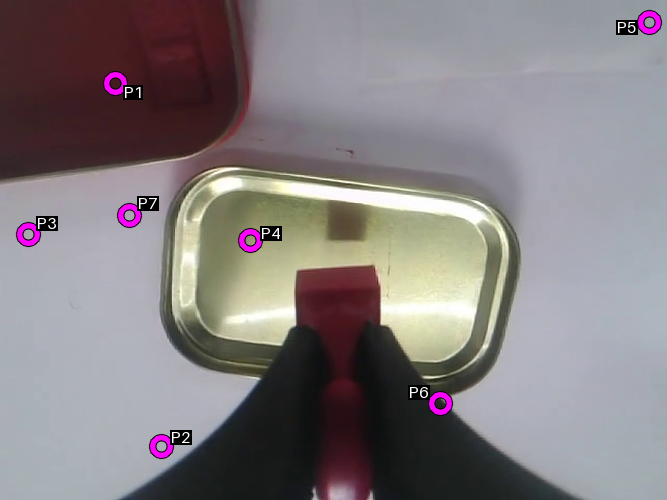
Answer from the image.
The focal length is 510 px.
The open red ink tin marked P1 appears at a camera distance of 7.1 in.
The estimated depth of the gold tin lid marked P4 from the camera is 8.0 in.
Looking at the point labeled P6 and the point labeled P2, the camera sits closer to the point labeled P6.
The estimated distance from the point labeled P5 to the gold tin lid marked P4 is 6.4 in.
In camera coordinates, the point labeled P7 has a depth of 8.0 in.
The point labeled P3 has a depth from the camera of 8.2 in.
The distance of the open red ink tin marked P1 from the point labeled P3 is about 3.0 in.
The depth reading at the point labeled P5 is 7.1 in.
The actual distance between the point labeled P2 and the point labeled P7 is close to 4.1 in.
